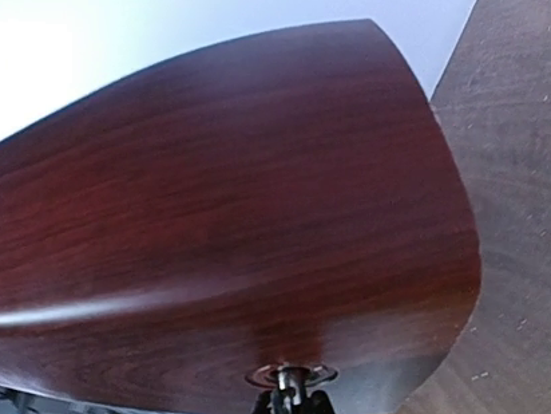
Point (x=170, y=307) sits 7.5 cm from the camera.
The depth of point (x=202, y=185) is 7.8 cm.
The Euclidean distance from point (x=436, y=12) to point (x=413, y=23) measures 5.3 cm.
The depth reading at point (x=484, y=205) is 44.6 cm.
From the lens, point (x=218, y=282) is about 7.3 cm away.
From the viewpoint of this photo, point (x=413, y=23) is 70.8 cm away.
